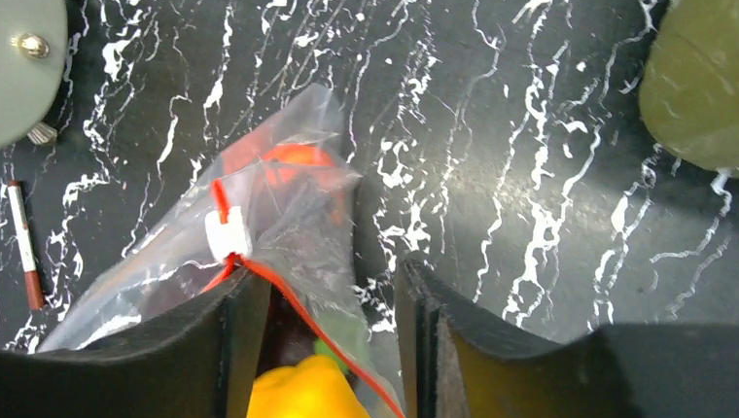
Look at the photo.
Query: quick q: the spot at column 54, row 296 under 80 cm from the cam?
Result: yes
Query: Is the spot at column 190, row 178 more in the foreground than the spot at column 603, row 276?
Result: no
Query: What's farther from the viewpoint: the spot at column 49, row 252 or the spot at column 392, row 106?
Result: spot at column 49, row 252
